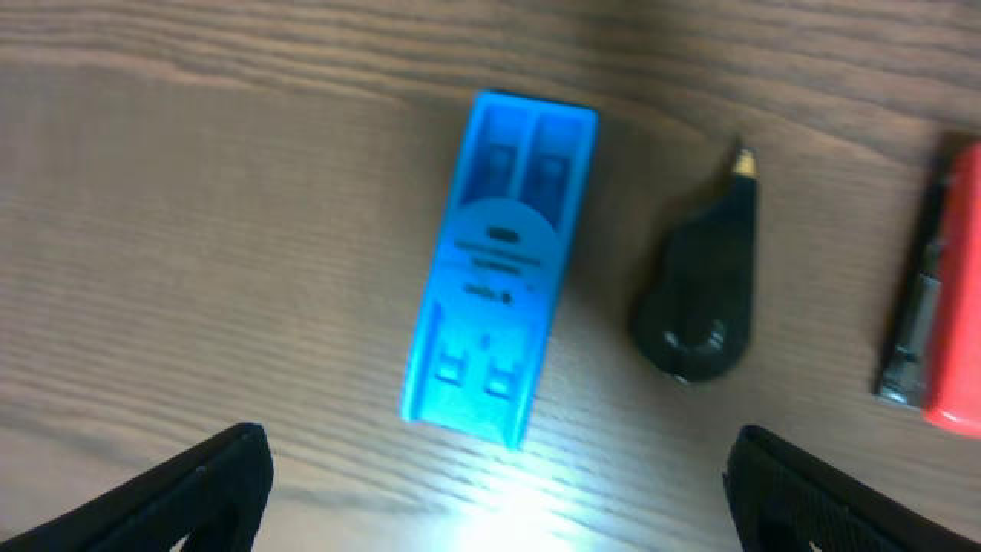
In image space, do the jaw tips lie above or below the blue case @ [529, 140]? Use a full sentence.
The jaw tips appear below the blue case @ [529, 140] in the image.

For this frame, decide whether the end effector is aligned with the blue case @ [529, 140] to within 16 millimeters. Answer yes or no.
No.

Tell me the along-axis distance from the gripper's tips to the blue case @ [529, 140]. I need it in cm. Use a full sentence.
Projected onto the approach axis, the distance from the fingertips to the blue case @ [529, 140] comes to 14 centimeters.

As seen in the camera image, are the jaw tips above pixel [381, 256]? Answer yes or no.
No.

